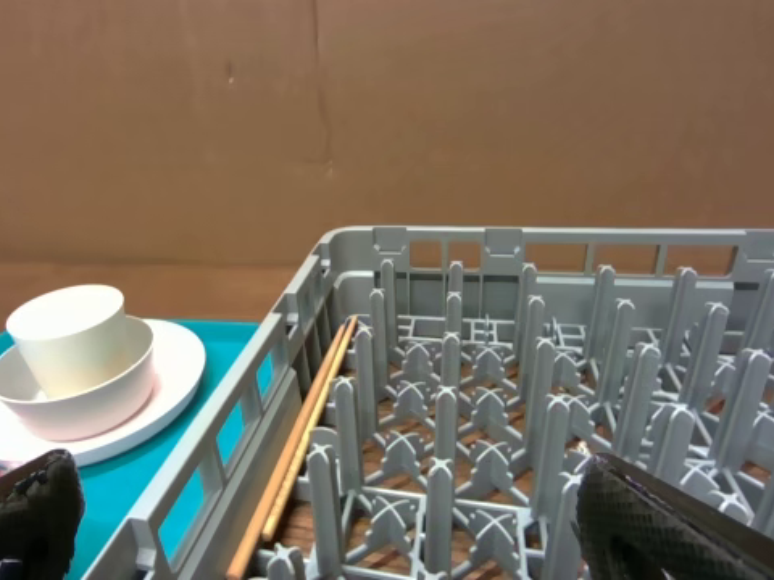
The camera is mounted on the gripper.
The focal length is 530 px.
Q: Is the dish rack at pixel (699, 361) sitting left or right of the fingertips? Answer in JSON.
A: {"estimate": "right"}
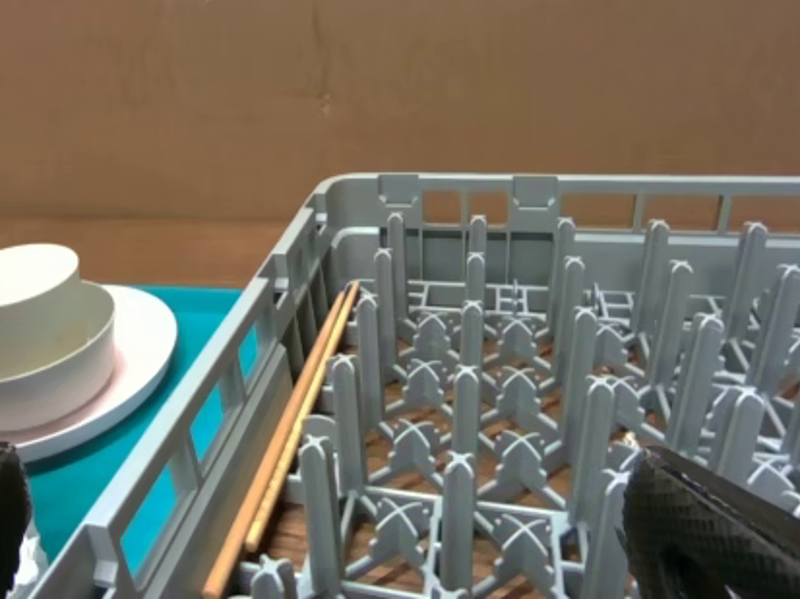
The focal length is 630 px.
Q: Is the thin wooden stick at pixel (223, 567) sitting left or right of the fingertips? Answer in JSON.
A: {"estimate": "left"}
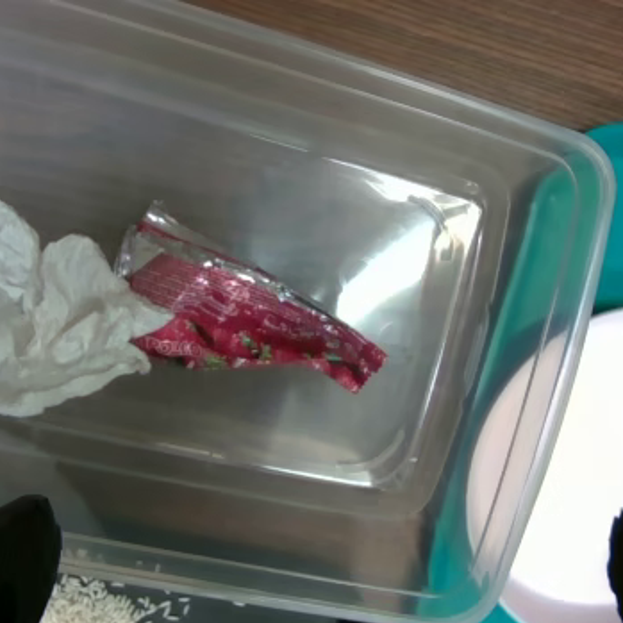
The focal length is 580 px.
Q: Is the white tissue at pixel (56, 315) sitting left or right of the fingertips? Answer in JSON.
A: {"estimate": "left"}
